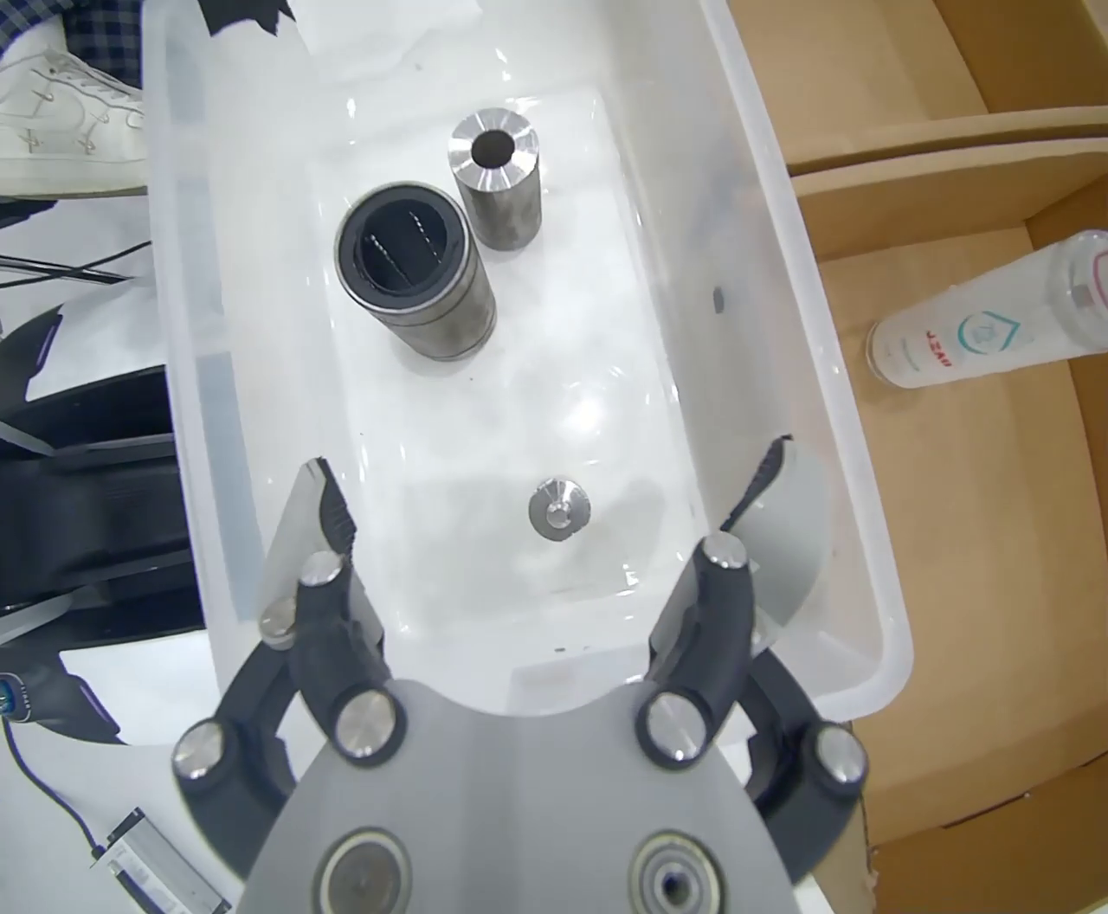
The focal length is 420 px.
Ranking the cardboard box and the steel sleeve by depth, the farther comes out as the cardboard box.
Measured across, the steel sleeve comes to 3.5 cm.
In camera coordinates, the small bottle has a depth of 14.1 cm.
